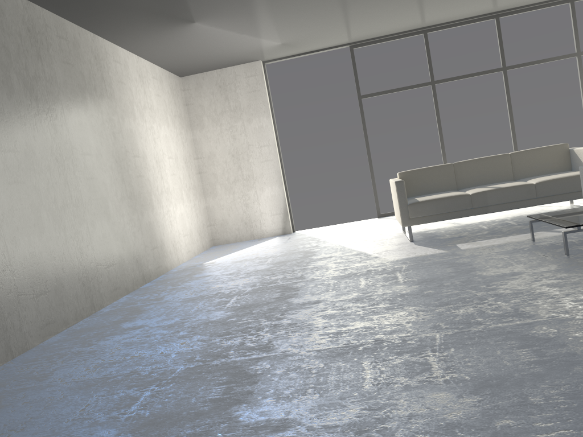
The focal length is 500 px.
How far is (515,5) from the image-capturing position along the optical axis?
6.63m

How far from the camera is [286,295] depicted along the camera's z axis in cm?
351

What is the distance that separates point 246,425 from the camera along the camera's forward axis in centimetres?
171

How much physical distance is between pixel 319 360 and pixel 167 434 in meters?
0.71

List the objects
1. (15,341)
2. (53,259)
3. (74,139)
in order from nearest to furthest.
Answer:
(15,341) < (53,259) < (74,139)

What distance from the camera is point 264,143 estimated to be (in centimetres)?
724

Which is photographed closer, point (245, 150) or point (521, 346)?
point (521, 346)

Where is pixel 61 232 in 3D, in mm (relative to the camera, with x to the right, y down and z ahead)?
(-1743, 106, 3832)

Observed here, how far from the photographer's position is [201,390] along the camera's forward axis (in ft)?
6.87

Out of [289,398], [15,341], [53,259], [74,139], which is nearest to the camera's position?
[289,398]

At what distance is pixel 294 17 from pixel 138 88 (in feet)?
6.30

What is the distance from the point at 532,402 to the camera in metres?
1.53

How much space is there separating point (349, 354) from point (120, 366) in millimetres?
1206

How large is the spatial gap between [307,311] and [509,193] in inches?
102

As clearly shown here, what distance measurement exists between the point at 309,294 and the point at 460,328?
131 centimetres

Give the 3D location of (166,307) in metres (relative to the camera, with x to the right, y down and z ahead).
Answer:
(-0.94, 0.67, 3.82)

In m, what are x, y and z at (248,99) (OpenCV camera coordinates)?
(-0.61, -1.70, 7.20)

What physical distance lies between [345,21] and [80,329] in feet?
14.6

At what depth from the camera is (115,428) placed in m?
1.87

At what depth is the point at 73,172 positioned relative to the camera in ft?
13.5

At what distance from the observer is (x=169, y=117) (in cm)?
658

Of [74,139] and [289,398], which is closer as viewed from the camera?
[289,398]
